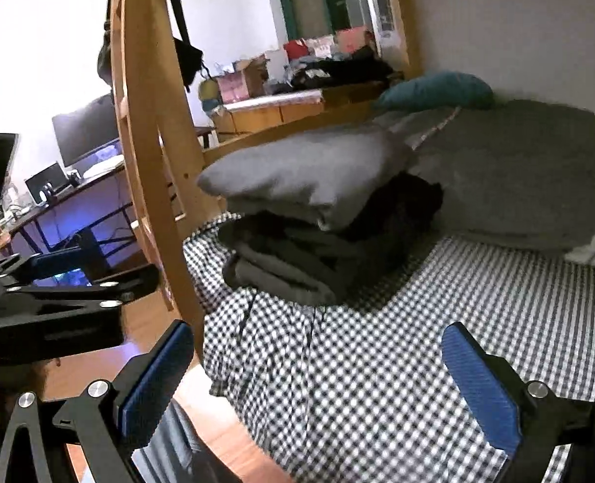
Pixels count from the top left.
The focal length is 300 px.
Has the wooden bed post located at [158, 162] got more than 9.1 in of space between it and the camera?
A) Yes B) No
A
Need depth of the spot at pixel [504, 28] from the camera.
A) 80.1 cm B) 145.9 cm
A
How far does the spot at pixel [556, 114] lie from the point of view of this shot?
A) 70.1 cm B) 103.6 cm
A
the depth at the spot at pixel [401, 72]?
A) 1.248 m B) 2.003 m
A
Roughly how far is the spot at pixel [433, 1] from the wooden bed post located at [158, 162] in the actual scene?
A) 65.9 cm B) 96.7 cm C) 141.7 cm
C
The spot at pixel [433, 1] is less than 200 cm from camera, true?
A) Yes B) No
A
